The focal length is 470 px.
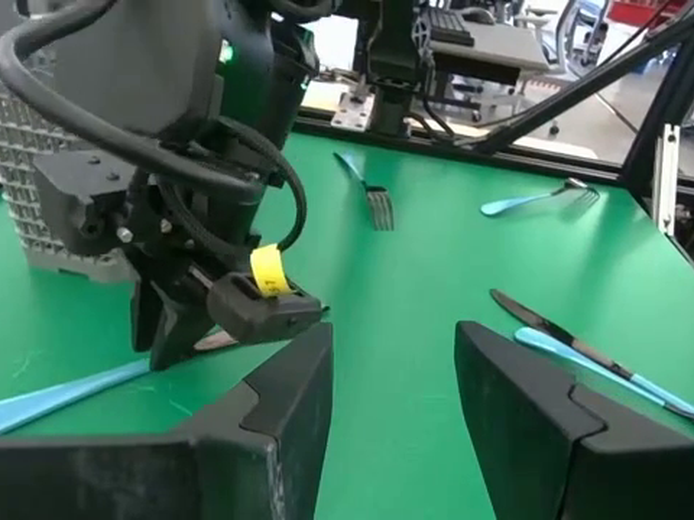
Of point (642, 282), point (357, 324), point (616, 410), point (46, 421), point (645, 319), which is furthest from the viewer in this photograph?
point (642, 282)

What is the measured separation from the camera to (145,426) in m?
0.275

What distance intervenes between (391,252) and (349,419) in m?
0.200

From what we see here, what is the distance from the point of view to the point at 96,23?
170 millimetres

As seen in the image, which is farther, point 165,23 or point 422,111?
point 422,111

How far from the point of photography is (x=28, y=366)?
29.9 centimetres

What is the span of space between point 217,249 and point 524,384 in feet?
0.623

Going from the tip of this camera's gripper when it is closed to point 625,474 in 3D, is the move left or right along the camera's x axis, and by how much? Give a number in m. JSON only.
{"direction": "right", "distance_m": 0.018}

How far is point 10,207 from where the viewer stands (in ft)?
1.138

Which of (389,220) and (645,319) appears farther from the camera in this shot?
(389,220)

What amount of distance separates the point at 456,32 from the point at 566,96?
50.9cm

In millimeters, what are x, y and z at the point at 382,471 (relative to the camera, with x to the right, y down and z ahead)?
(21, 123, 270)

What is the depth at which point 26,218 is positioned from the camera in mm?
350

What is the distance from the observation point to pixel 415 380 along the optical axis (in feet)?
1.081

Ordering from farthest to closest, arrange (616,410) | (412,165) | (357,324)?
(412,165) → (357,324) → (616,410)

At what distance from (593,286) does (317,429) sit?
44.1 centimetres

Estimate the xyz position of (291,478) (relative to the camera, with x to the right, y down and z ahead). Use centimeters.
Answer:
(-0.8, 3.1, 6.5)

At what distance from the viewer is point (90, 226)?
0.685 feet

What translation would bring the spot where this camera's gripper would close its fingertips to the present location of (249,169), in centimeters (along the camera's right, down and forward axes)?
(-6.1, -6.5, 12.7)

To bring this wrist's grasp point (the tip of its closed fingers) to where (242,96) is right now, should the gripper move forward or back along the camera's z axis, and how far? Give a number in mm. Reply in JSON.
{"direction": "forward", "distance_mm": 98}

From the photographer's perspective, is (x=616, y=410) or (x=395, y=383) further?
(x=395, y=383)

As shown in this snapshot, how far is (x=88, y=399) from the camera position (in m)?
0.286

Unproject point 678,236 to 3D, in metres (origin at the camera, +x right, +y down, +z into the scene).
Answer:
(0.496, -0.036, 0.683)

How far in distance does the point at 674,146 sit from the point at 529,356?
0.671 m

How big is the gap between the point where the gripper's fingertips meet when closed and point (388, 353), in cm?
24.4

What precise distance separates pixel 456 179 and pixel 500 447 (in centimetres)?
56.5

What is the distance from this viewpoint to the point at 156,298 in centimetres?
29.1
